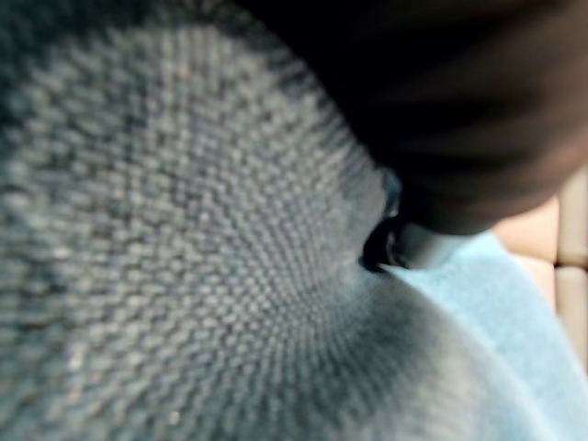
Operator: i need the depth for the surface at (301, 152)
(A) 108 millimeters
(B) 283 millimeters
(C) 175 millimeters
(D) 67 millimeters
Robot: D
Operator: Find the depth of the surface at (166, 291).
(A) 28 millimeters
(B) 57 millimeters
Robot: B
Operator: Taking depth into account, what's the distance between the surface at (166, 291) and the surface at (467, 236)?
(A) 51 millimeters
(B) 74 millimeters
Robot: B
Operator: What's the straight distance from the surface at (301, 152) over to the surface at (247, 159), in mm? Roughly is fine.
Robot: 13 millimeters
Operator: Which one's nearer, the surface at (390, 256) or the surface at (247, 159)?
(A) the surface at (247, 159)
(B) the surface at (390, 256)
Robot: A
